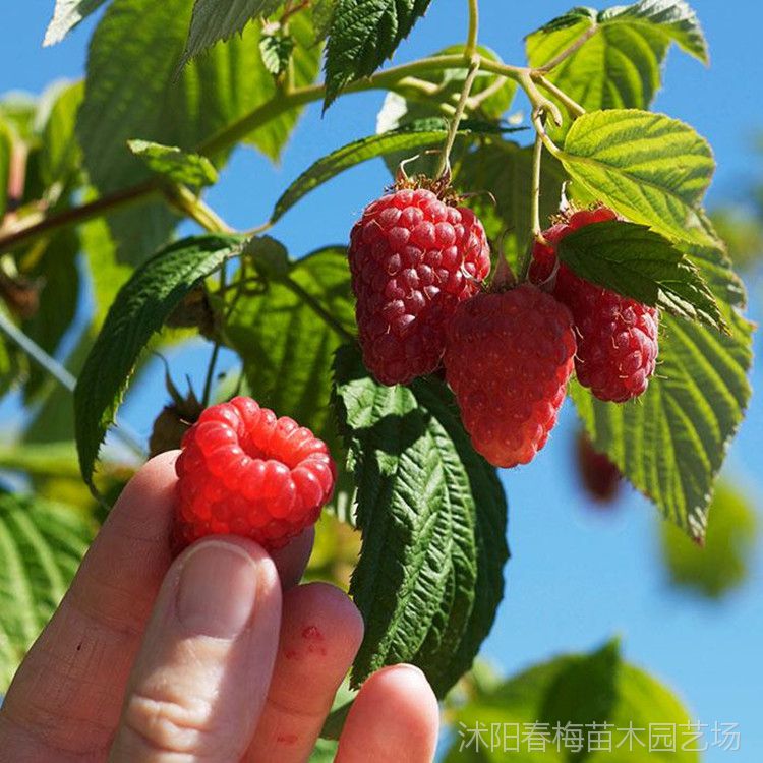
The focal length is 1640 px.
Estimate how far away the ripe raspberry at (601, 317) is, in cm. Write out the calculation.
Edges: (562, 212), (641, 395)
Real size ≈ 3.2 cm
Size in the image = sqrt((641 - 562)^2 + (395 - 212)^2) = 199 px
Distance = focal length * real size / size in the image = 1640 * 3.2 / 199 = 26.4 cm
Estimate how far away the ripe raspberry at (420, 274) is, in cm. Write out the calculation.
Edges: (409, 188), (409, 383)
Real size ≈ 3.1 cm
Size in the image = 383 - 188 = 195 px
Distance = focal length * real size / size in the image = 1640 * 3.1 / 195 = 26.1 cm
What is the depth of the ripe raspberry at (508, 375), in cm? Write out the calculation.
Edges: (508, 288), (508, 468)
Real size ≈ 2.8 cm
Size in the image = 468 - 288 = 180 px
Distance = focal length * real size / size in the image = 1640 * 2.8 / 180 = 25.5 cm
